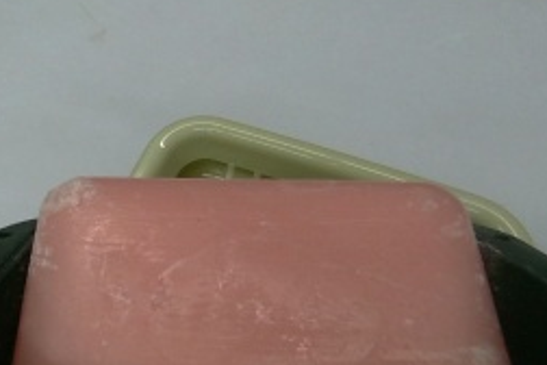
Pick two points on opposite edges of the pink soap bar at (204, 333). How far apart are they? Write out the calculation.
Real size: about 7.0 cm
Edge pixels: (20, 333), (500, 333)
Size in the image = 500 - 20 = 480 px
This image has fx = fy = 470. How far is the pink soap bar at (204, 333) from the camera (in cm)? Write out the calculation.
Depth = focal length * real size / size in the image = 470 * 7.0 / 480 = 6.9 cm
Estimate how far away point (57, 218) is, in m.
0.075
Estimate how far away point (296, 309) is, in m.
0.068
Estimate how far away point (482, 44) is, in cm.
19.9
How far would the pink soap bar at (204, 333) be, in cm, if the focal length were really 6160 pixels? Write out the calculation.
Depth = focal length * real size / size in the image = 6160 * 7.0 / 480 = 89.8 cm
